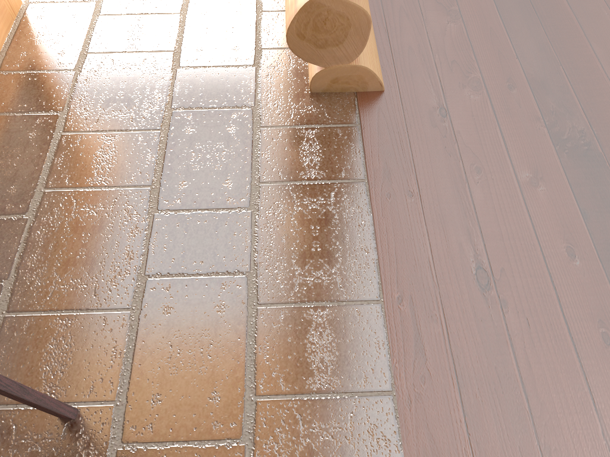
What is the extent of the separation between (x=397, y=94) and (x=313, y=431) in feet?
4.80

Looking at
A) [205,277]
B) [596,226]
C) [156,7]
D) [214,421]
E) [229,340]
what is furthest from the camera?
[156,7]

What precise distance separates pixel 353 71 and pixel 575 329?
1306 mm

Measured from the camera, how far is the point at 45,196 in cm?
200

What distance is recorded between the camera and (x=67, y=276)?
5.90 feet

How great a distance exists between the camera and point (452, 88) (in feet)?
7.64

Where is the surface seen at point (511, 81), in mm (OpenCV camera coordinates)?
(920, -654, 2354)

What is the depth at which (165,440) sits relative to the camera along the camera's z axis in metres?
1.50

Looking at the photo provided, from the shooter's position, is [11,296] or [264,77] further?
[264,77]

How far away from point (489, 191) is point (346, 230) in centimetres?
58

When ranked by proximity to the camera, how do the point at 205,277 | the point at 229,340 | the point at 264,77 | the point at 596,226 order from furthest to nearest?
1. the point at 264,77
2. the point at 596,226
3. the point at 205,277
4. the point at 229,340

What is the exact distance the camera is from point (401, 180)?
203 centimetres

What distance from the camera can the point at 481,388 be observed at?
158 cm

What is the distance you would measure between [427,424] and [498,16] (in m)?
2.06

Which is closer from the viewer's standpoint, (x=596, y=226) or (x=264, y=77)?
(x=596, y=226)

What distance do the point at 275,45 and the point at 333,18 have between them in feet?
1.81

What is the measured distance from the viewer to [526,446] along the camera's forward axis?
1483 mm

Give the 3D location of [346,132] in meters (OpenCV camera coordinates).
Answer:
(0.17, -0.39, 2.18)

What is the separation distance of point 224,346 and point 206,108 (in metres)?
1.09

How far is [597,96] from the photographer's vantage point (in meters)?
2.30

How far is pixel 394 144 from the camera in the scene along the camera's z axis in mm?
2142

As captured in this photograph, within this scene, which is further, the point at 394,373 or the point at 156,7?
the point at 156,7

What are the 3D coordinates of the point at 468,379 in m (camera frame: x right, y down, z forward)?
(0.49, 0.46, 1.59)
